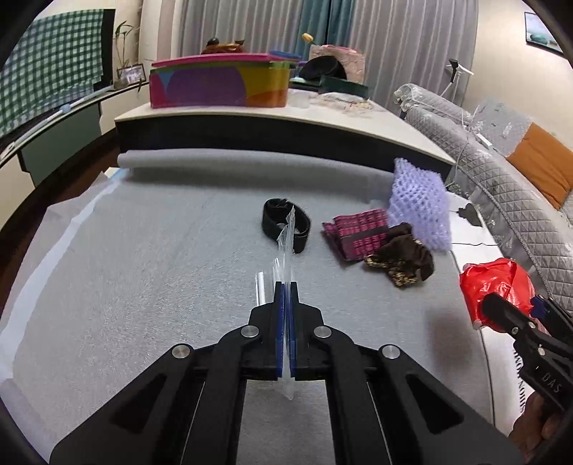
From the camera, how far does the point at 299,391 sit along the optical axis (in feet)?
0.424

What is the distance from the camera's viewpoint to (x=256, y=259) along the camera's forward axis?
0.213 meters

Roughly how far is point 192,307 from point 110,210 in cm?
19.7

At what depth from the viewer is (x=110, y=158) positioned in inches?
40.88

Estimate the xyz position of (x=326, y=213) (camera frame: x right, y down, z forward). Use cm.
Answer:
(5.1, -2.5, 27.8)

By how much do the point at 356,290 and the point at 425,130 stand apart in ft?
4.465

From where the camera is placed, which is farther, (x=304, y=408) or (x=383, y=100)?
(x=383, y=100)

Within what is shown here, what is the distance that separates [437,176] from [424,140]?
0.106 m

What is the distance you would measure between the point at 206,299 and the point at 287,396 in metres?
0.103

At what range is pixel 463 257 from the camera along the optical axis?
9.66 inches

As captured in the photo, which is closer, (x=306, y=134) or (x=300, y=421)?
(x=300, y=421)

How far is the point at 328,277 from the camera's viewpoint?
0.208 m

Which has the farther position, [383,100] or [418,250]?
[383,100]

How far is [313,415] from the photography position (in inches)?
4.53

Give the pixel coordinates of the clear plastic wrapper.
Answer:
(285, 247)

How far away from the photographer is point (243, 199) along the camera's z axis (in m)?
0.281

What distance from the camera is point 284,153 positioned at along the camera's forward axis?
294mm

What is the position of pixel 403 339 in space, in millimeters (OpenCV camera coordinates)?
(106, 97, 163)

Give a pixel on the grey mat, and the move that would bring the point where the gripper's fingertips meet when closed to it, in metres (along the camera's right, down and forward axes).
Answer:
[143,272], offset (-0.139, 0.003, 0.049)
